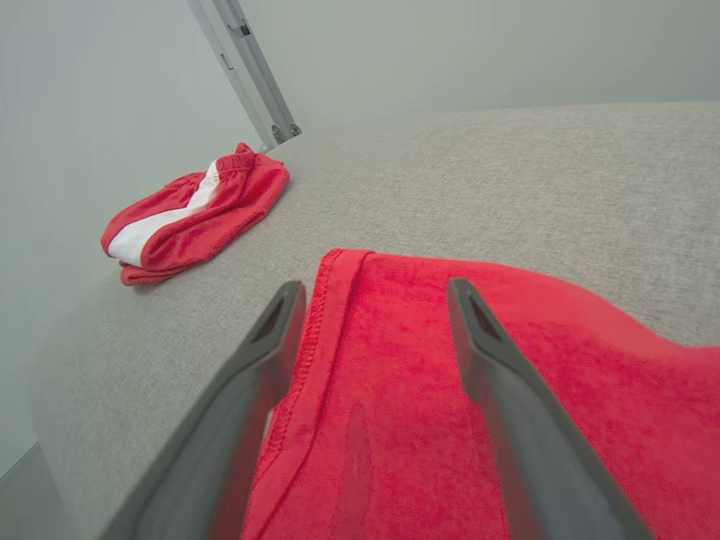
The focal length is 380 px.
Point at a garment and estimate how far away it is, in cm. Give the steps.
Position in the image: (164, 236)
Edge pixels: (120, 261), (283, 167)
Span in pixels = sqrt((283 - 120)^2 + (261 - 167)^2) = 188 px
True span: about 17.8 cm
Depth = focal length * true span / span in pixels = 380 * 17.8 / 188 = 36.0 cm
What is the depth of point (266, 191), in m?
0.401
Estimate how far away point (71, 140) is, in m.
0.665
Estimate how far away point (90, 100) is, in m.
0.676
